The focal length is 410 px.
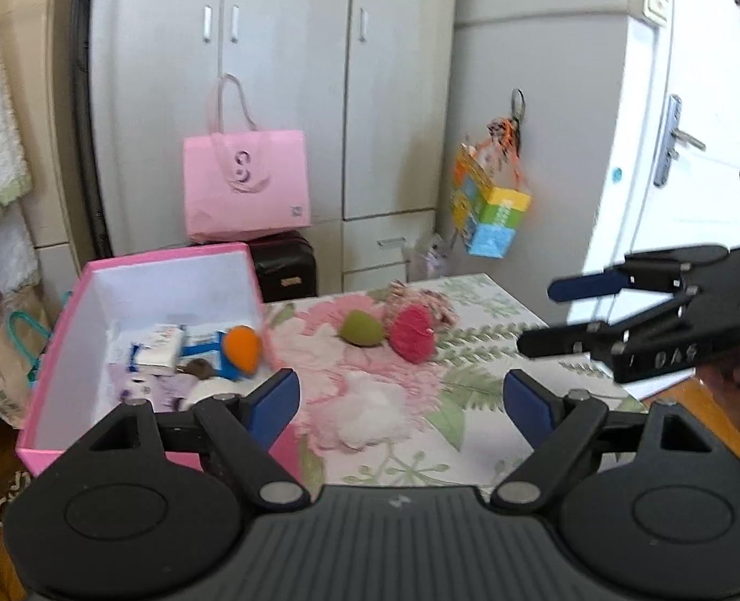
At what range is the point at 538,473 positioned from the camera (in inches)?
2.60

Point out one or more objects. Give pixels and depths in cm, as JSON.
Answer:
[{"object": "orange sponge", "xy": [242, 351], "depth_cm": 41.0}, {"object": "table", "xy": [501, 294], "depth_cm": 62.3}]

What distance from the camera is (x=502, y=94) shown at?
0.97 meters

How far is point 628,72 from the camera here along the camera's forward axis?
22.92 inches

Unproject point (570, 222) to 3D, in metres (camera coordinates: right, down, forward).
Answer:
(0.452, -0.175, 0.825)

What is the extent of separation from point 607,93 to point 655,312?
0.72 metres

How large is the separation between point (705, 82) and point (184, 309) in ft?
3.89

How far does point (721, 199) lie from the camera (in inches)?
32.96

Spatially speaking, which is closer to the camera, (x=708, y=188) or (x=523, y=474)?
(x=523, y=474)

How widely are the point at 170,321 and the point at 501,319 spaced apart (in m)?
0.45

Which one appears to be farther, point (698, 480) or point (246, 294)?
point (246, 294)

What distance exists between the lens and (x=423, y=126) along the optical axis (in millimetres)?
1196

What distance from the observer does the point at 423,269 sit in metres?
1.38

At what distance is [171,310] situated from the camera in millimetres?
473

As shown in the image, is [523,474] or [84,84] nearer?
[523,474]

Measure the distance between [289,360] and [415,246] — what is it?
1.03 meters

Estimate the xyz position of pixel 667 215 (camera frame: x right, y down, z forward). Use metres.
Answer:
(0.741, -0.206, 0.797)

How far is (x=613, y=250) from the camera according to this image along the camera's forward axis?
805 mm
